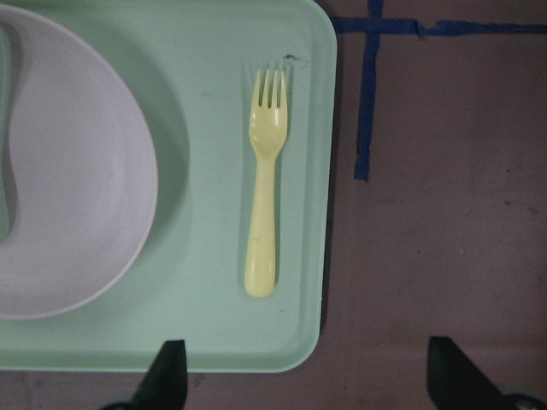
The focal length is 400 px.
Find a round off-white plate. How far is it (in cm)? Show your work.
Pixel: (84, 171)
Endpoints: (78, 38), (78, 306)
Size in the image = 306 - 38 = 268 px
True size ≈ 17.2 cm
Depth = focal length * true size / size in the image = 400 * 17.2 / 268 = 25.7 cm
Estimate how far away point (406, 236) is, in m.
0.288
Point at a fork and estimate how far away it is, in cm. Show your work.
Pixel: (268, 120)
Endpoints: (256, 296), (271, 83)
Size in the image = sqrt((271 - 256)^2 + (296 - 83)^2) = 214 px
True size ≈ 15.0 cm
Depth = focal length * true size / size in the image = 400 * 15.0 / 214 = 28.0 cm
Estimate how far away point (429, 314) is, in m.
0.301
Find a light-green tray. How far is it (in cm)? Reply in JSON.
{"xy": [186, 55], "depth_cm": 25.8}
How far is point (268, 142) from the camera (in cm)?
26.7
